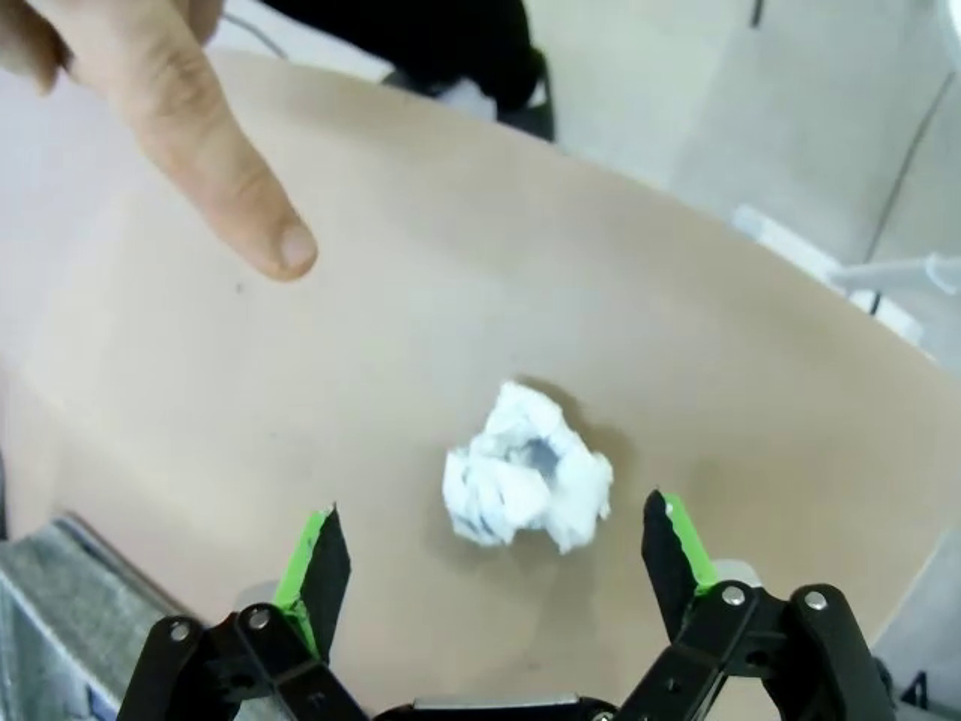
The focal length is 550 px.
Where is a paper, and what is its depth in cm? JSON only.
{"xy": [526, 473], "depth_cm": 15.0}
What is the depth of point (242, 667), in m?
0.087
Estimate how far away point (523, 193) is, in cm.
18.0
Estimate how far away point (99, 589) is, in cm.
22.9
